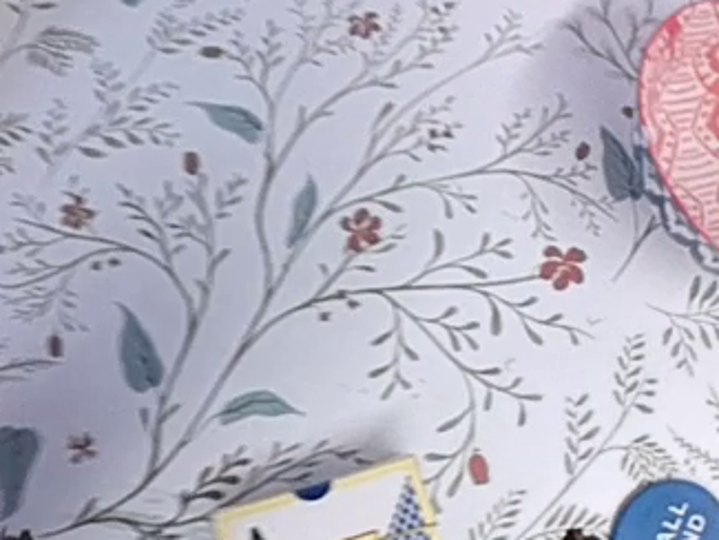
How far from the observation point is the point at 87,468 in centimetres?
24.0

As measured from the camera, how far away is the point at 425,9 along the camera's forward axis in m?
0.304

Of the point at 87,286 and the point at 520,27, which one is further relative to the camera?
the point at 520,27

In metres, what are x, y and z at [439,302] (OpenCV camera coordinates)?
(0.028, 0.011, 0.265)

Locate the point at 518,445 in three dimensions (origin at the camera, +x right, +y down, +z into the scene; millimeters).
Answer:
(55, 61, 251)

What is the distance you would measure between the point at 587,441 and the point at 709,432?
1.94 inches

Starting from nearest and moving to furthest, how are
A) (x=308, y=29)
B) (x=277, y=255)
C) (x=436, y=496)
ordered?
(x=436, y=496)
(x=277, y=255)
(x=308, y=29)

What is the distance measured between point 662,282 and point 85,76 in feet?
0.795

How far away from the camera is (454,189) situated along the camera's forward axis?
27.9 centimetres

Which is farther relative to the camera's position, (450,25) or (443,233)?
(450,25)

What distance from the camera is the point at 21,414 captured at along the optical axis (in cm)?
24.3

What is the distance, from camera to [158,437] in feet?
0.803

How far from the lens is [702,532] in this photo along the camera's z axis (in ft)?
0.793

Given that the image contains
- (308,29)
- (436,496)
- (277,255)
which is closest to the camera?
(436,496)

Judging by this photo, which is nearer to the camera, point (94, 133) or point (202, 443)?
point (202, 443)

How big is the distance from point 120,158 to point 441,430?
0.155m

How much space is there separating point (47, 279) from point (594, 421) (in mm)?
202

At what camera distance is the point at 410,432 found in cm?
25.1

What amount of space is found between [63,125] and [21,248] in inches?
2.11

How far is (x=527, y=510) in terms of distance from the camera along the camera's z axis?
0.245 meters

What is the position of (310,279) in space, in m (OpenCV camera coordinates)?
(-0.017, 0.003, 0.265)

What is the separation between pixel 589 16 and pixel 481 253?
125 mm

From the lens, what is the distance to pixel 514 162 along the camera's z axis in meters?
0.284
